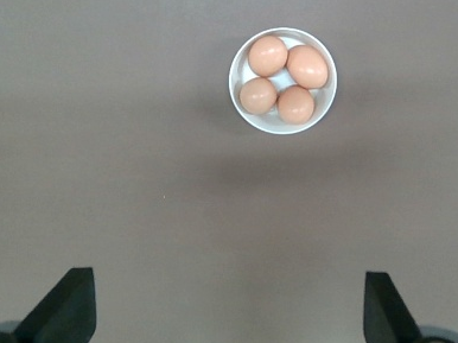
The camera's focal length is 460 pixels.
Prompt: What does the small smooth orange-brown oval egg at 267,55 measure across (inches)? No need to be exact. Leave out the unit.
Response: 2

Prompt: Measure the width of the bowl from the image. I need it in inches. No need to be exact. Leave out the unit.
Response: 5

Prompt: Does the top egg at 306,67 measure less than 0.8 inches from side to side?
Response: no

